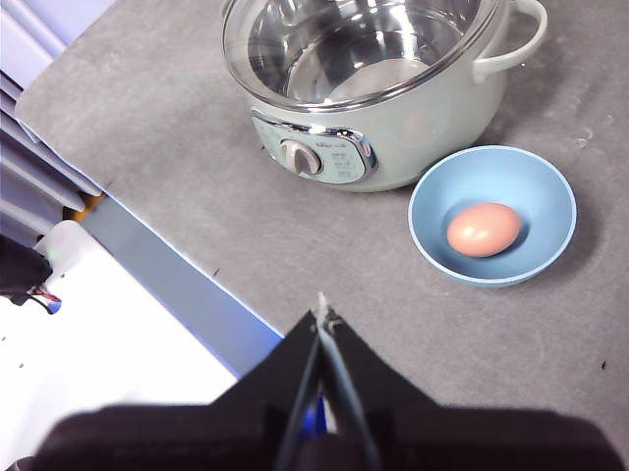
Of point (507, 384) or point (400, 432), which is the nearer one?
point (400, 432)

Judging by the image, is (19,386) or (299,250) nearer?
(299,250)

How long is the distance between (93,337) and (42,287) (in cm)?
10.4

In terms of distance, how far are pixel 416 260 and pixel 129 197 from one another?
36.1 cm

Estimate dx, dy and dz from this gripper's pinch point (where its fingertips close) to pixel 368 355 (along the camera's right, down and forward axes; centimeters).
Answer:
(1.0, 0.1, -3.4)

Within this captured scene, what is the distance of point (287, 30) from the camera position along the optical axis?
1.478 ft

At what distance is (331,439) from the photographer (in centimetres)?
6.5

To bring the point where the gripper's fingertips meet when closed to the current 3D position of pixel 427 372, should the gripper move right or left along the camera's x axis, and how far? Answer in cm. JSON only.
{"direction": "right", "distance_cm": 8.4}

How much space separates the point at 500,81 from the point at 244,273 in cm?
29.5

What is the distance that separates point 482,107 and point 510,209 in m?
0.089

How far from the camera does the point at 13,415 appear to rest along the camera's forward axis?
0.468m

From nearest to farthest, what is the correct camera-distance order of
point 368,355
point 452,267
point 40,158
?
point 368,355 → point 452,267 → point 40,158

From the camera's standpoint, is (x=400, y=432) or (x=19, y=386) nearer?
(x=400, y=432)

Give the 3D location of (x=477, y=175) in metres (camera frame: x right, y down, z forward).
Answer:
(0.134, -0.051, 0.384)

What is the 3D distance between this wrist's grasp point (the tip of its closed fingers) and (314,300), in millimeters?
283

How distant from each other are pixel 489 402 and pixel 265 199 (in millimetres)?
292

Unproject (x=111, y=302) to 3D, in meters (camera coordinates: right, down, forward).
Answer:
(-0.233, 0.076, 0.493)

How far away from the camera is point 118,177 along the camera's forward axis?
22.45 inches

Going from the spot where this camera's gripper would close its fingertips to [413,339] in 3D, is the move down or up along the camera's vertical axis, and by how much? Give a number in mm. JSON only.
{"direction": "down", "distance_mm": 62}

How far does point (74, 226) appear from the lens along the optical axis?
56.5 cm

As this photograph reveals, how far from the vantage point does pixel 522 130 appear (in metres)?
0.428

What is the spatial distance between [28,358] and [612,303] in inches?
22.62

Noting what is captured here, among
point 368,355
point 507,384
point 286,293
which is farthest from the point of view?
point 286,293

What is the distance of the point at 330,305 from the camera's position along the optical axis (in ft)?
1.324

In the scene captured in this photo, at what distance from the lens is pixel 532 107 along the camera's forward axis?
1.433 feet

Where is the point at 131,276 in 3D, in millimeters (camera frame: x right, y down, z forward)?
(-217, 48, 504)

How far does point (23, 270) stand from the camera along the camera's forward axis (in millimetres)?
497
